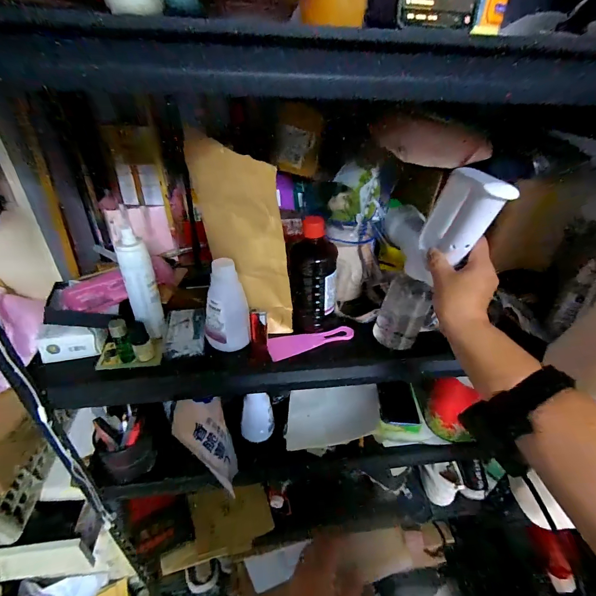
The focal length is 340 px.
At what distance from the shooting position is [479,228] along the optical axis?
1.189 ft

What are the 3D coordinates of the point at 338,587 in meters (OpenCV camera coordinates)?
(0.099, 0.707, 0.835)

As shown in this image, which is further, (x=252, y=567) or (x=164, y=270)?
(x=252, y=567)

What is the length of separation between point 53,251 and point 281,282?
0.385 m

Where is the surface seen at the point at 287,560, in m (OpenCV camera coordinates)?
(-0.025, 0.635, 0.826)

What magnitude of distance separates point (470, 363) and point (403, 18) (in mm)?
318

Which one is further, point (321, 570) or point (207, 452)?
point (321, 570)

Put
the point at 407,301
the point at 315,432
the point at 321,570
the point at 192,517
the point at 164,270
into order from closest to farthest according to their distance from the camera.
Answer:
1. the point at 407,301
2. the point at 164,270
3. the point at 315,432
4. the point at 192,517
5. the point at 321,570

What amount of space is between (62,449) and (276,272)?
1.345 feet

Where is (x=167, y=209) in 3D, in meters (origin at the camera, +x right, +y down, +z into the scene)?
(-0.213, -0.145, 0.556)

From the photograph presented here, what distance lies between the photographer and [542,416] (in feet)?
0.905

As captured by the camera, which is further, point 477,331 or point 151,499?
point 151,499

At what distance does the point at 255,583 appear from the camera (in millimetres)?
791

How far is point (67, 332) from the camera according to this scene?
47.0 cm

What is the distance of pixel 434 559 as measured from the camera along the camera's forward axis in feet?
3.026

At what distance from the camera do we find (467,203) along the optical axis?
36.7 centimetres

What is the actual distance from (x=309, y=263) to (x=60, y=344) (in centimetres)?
35.8

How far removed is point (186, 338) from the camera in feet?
1.630

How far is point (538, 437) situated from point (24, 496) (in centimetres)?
87.6

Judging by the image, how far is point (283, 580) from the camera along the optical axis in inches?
31.97

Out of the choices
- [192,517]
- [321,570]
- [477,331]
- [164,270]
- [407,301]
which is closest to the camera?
[477,331]

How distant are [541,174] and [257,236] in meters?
0.441

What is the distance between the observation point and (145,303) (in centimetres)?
47.6
